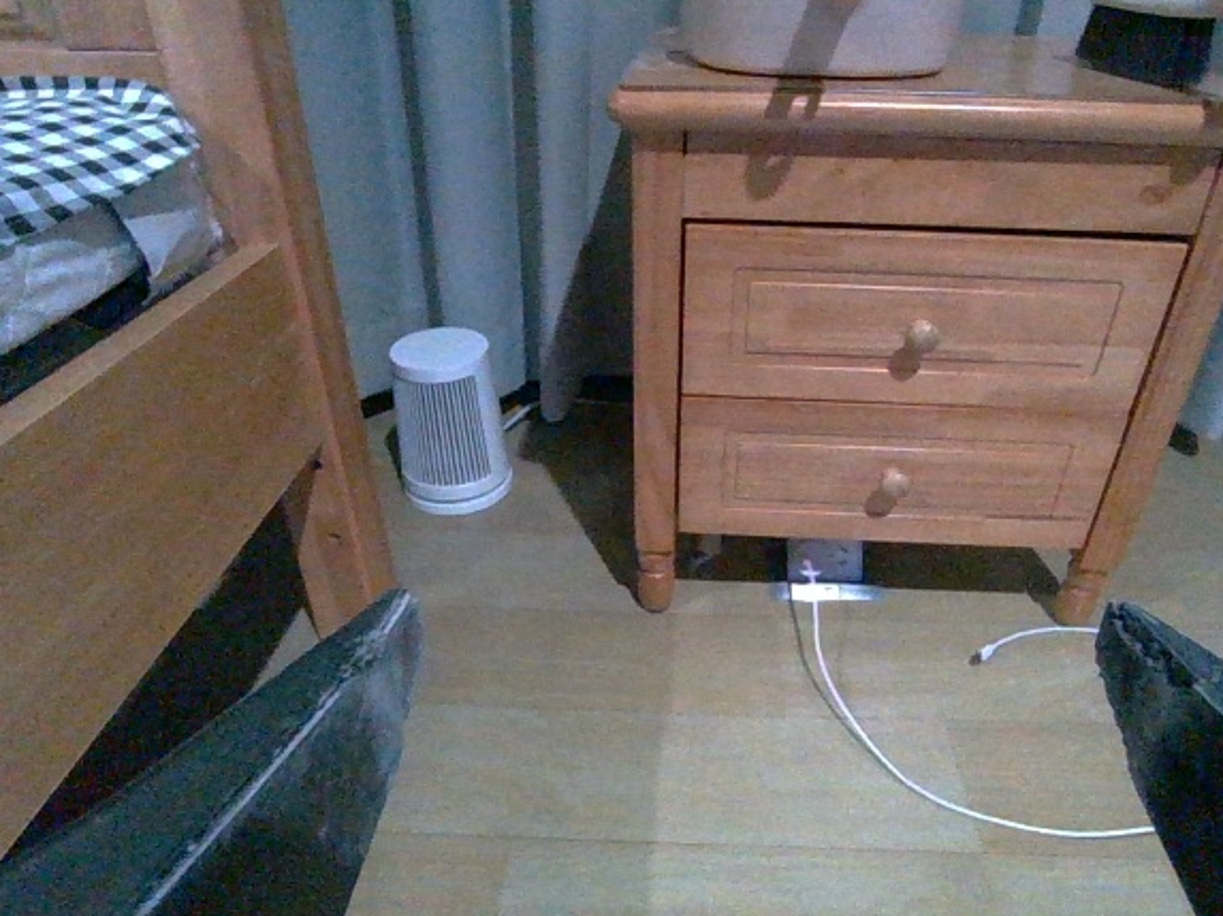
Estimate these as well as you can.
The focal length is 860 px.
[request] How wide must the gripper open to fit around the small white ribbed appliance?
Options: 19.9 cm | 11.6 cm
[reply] 11.6 cm
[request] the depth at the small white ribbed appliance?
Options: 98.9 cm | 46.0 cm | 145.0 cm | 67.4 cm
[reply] 98.9 cm
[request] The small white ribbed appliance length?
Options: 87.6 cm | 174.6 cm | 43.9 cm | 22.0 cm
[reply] 22.0 cm
